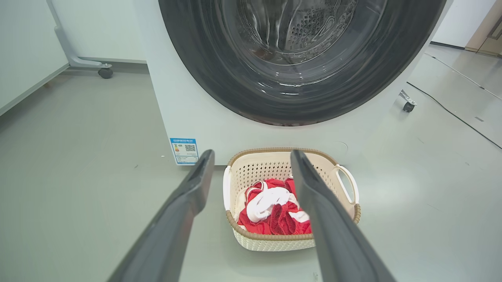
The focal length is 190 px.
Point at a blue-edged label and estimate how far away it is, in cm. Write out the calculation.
Pixel: (183, 145)
Edge pixels: (173, 152), (197, 148)
Apparent size = sqrt((197 - 173)**2 + (152 - 148)**2) = 24 px
Physical size ~ 7.7 cm
Depth = focal length * physical size / apparent size = 190 * 7.7 / 24 = 61.0 cm
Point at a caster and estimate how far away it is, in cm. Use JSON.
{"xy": [105, 73], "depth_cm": 106.3}
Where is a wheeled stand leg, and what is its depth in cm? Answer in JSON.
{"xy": [410, 104], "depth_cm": 107.4}
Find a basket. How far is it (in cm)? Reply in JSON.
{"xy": [257, 165], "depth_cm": 54.7}
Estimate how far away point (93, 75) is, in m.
1.064
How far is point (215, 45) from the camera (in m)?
0.365
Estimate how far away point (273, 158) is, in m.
0.540
